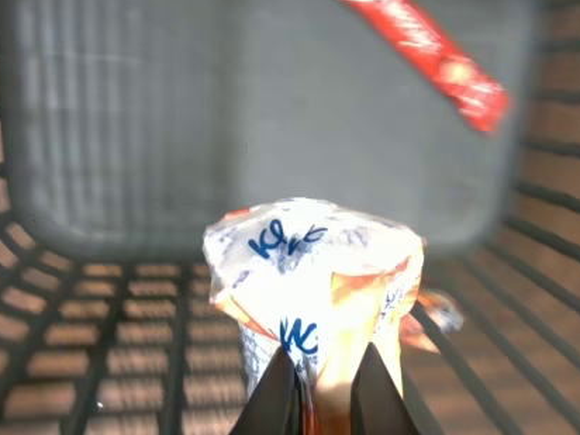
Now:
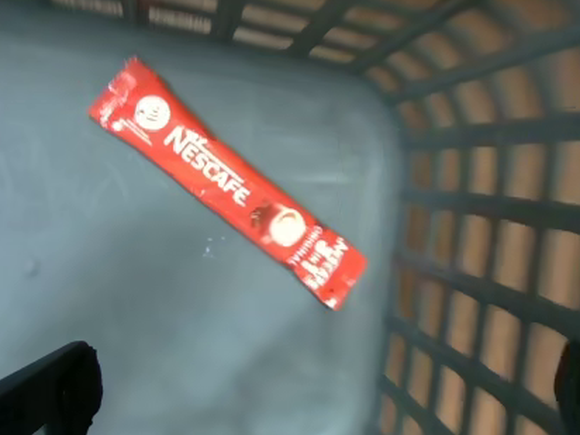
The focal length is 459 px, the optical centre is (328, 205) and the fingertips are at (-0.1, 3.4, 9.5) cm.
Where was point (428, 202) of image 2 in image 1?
[558, 51]
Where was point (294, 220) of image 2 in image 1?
[462, 67]
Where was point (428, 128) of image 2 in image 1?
out of view
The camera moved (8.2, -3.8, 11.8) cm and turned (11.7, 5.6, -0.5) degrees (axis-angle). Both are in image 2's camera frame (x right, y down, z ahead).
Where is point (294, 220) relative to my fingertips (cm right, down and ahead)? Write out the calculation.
Match in image 1: (462, 67)
Lens distortion: small
Corrected for the turn = (462, 67) rotated by (-11.7, -5.6, 0.5) degrees = (411, 167)
Shift in x = 411 - 294 = 117 px
Pixels from centre = 411 - 328 = 83 px
Depth = (focal length · move right - pixels from centre · move ahead) / shift = (459 · 8.2 - 83 · 11.8) / 117 = (3763.8 - 979.4) / 117 = 2784.4 / 117 = 23.8 cm
Right of the camera = (x - centre x) · depth / focal length = (294 - 328) · 23.8 / 459 = -1.8 cm
Down from the camera = (y - centre y) · depth / focal length = (220 - 205) · 23.8 / 459 = 0.8 cm
Offset = (right, down, depth) - fingertips = (-1.8, 0.8, 23.8) - (-0.1, 3.4, 9.5) = (-1.7, -2.6, 14.3) cm
Would the fingertips close on that exact spot? no
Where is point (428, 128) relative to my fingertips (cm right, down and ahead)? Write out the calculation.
Match in image 1: out of view, so can't triangulate
Depth ≈ 22.2 cm
Right of the camera = (x - centre x) · depth / focal length = (428 - 328) · 22.2 / 459 = 4.8 cm
Down from the camera = (y - centre y) · depth / focal length = (128 - 205) · 22.2 / 459 = -3.7 cm
Offset = (right, down, depth) - fingertips = (4.8, -3.7, 22.2) - (-0.1, 3.4, 9.5) = (4.9, -7.1, 12.7) cm
Would the fingertips close on that exact spot? no
